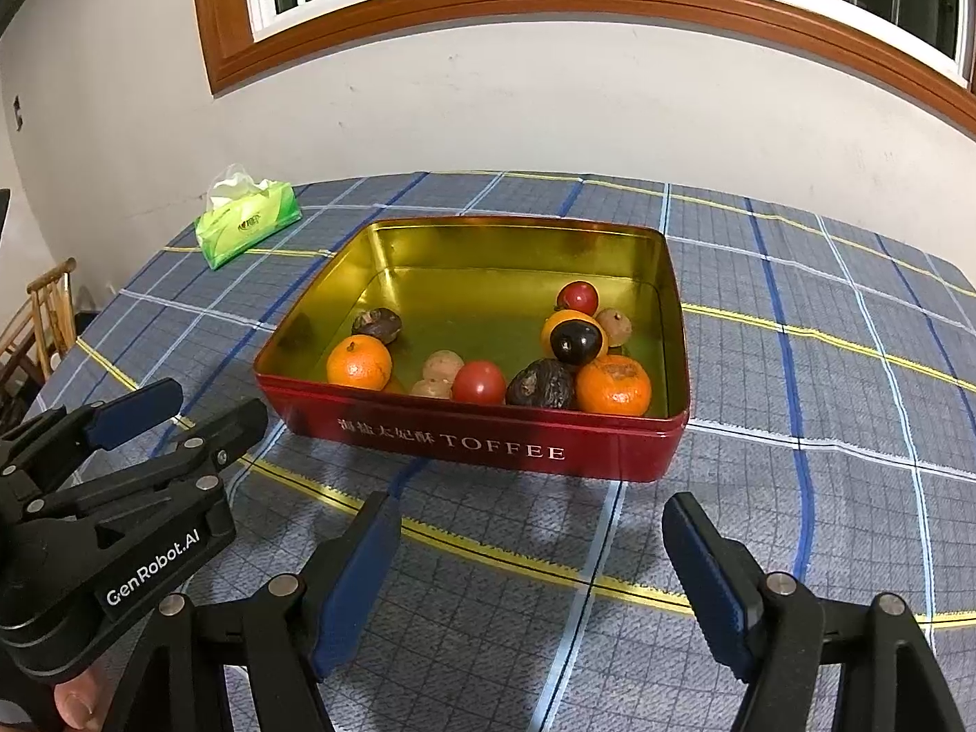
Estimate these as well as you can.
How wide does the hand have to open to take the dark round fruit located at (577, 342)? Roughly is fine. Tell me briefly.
27 millimeters, roughly.

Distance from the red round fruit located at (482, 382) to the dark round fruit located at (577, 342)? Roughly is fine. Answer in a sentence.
It comes to 54 millimeters.

